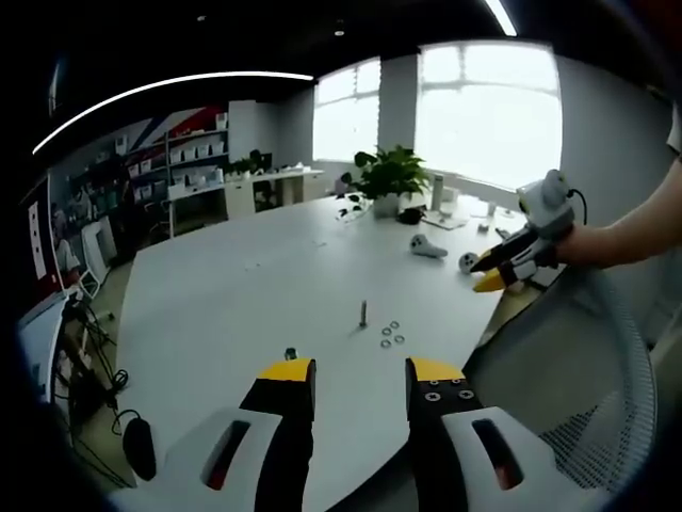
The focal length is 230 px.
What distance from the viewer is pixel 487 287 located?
0.269 meters

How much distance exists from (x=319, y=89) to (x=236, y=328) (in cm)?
485.0

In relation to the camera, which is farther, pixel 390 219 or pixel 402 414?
pixel 390 219

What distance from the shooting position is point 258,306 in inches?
18.40

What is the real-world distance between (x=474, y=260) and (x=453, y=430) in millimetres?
640

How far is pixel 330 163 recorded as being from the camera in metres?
3.877

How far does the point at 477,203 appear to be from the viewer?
1.648 metres

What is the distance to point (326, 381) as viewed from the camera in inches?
12.37

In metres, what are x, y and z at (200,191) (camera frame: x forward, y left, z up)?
(2.341, 2.061, 0.900)

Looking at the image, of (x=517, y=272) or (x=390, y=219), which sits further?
(x=390, y=219)

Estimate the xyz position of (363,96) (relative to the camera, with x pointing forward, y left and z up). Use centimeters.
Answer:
(294.1, -9.8, 262.7)

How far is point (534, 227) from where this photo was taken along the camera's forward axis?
0.771 ft

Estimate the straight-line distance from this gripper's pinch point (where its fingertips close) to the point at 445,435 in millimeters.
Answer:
80

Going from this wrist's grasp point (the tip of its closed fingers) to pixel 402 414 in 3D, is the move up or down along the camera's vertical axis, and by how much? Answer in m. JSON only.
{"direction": "down", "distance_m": 0.169}

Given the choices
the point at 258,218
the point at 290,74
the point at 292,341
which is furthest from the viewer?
the point at 290,74

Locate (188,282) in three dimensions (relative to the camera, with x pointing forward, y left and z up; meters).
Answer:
(0.526, 0.501, -0.065)

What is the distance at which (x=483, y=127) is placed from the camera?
6.082 feet

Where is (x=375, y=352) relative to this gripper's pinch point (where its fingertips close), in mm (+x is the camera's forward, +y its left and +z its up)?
(247, -34, -111)

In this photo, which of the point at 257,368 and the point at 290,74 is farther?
the point at 290,74

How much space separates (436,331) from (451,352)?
0.202 feet

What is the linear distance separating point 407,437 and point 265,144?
634.3cm

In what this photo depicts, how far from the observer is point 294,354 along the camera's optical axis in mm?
288

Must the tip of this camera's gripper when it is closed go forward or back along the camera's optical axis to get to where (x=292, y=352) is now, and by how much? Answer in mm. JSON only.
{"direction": "forward", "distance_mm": 164}

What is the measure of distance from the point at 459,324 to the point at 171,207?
3372mm

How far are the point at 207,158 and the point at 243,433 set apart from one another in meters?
5.915

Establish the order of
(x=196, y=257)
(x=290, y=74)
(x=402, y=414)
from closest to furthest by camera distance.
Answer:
1. (x=402, y=414)
2. (x=196, y=257)
3. (x=290, y=74)

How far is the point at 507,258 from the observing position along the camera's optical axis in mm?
293
